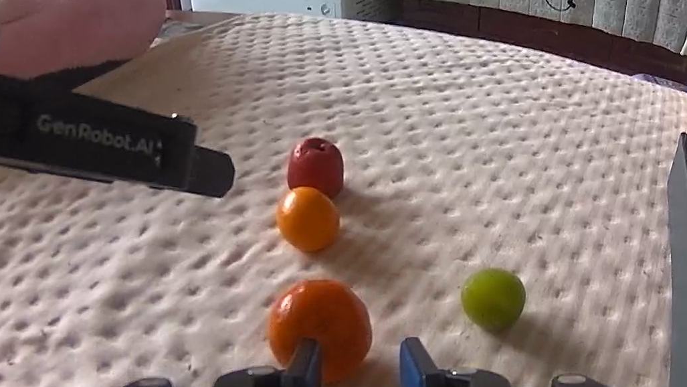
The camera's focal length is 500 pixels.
- Which of the two gets the larger horizontal pixel coordinate, the green fruit seen at <493, 295> or the large orange seen at <322, 311>?
- The green fruit.
- If the robot clears objects from right to left in the image, which does it pick first, the green fruit seen at <493, 295> or the large orange seen at <322, 311>?
- The green fruit.
